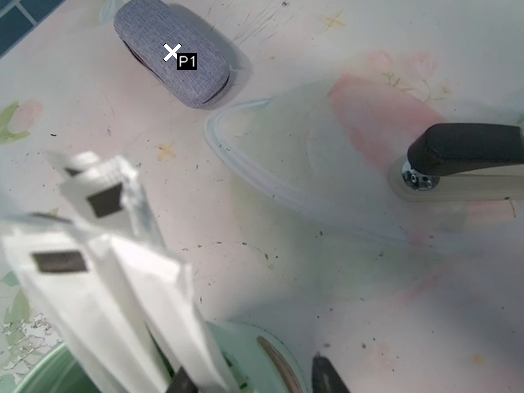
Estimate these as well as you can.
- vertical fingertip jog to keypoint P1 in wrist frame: 2.4 in up.
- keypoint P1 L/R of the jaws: Left.
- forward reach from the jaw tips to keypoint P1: 10.9 in.
